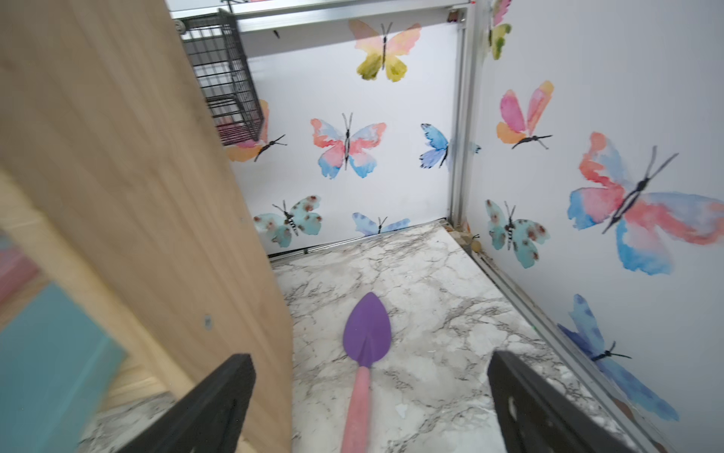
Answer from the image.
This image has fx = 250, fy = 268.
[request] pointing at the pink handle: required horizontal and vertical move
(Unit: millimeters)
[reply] 7 to the left, 210 down
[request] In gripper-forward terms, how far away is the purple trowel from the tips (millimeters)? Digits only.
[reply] 212
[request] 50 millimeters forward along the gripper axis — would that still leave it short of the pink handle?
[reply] Yes
